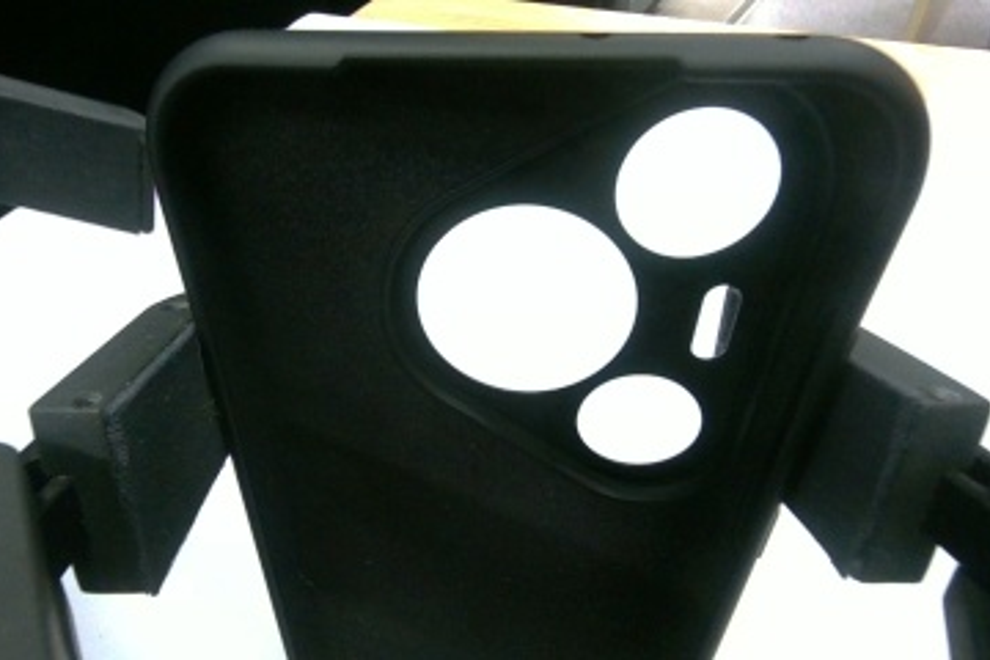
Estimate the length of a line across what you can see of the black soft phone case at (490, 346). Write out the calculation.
Physical size ≈ 8.2 cm
Endpoints: (204, 346), (848, 346)
Size in pixels = 848 - 204 = 644 px
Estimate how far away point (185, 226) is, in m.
0.072
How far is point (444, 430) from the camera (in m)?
0.084
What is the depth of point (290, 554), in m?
0.096
